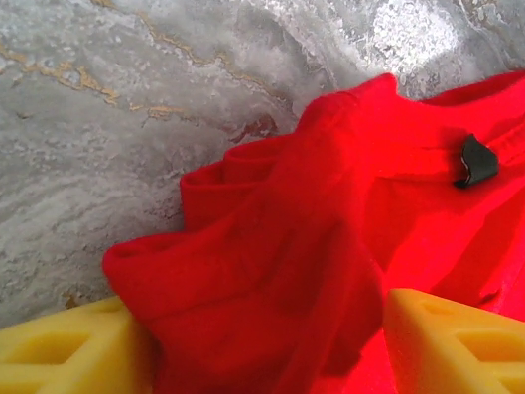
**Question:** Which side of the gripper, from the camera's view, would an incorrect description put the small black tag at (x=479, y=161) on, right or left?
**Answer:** Left

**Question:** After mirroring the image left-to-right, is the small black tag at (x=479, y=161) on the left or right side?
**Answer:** Left

